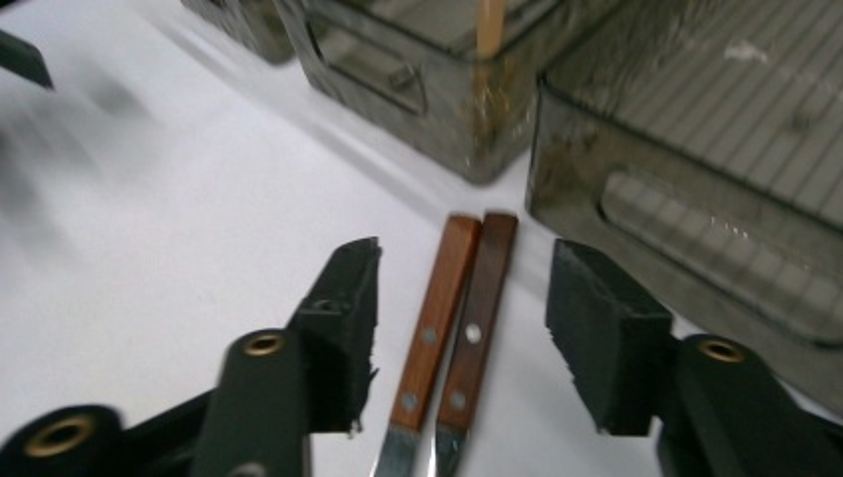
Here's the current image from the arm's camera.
Query: How wide do my fingers need to spread to hold the wooden handle located at (458,245)?
Result: Looks like 1.3 cm.
Query: How far off is the wooden handle located at (458,245) from whoever took this picture?
Result: It's roughly 19.3 cm from the lens.
